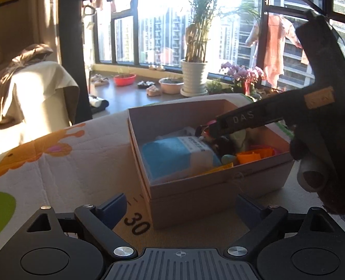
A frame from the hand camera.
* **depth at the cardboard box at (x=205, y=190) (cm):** 18.5
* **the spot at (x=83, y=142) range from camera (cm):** 35.2
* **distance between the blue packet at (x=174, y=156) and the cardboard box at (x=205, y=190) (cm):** 7.4
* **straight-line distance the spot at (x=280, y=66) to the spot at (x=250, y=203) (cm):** 217.8
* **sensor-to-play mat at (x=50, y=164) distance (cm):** 29.5
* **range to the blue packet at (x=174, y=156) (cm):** 24.6
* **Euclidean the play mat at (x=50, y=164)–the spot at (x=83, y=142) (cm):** 8.0
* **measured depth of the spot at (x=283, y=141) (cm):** 24.1
